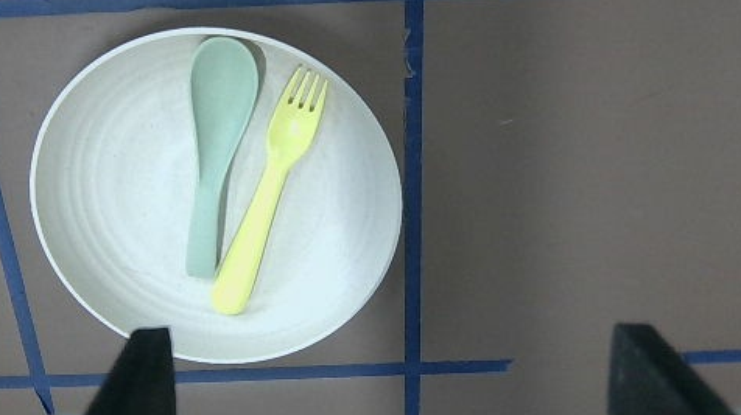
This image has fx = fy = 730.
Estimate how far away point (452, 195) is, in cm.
41.5
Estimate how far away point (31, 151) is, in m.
0.404
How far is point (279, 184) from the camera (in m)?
0.396
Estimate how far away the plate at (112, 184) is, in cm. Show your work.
Actual span ≈ 19.5 cm
Opposite edges: (41, 126), (389, 261)
Span in pixels = √((389 − 41)² + (261 − 126)²) = 373 px
Distance from the camera = focal length × actual span / span in pixels = 730 × 19.5 / 373 = 38.2 cm
